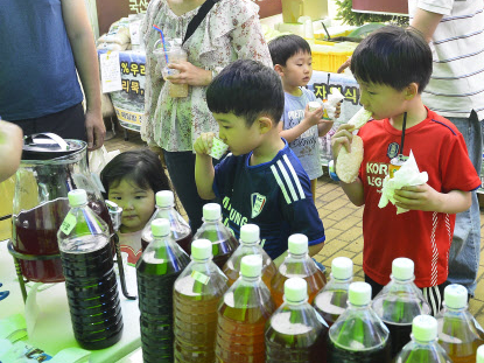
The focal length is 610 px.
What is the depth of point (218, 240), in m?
1.453
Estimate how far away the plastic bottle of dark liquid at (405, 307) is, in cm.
113.7
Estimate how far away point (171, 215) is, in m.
1.501
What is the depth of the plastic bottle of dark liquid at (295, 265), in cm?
126.7
